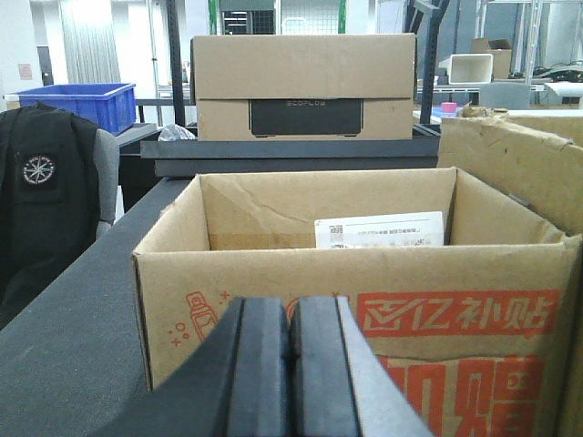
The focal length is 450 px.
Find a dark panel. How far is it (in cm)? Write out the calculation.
Position in the image: (306, 118)
Opposite edges: (250, 117), (362, 117)
Size in the image = 362 - 250 = 112 px
True size ≈ 24.0 cm
Depth = focal length * true size / size in the image = 450 * 24.0 / 112 = 96.4 cm
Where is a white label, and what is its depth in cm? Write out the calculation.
Position in the image: (380, 229)
Opposite edges: (315, 231), (445, 228)
Size in the image = sqrt((445 - 315)^2 + (231 - 228)^2) = 130 px
True size ≈ 10.2 cm
Depth = focal length * true size / size in the image = 450 * 10.2 / 130 = 35.3 cm
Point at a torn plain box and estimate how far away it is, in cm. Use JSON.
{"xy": [524, 164], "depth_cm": 28.6}
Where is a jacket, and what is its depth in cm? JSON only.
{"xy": [46, 209], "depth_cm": 108.3}
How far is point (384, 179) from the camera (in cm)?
36.0
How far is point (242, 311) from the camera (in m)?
0.092
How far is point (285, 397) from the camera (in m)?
0.071
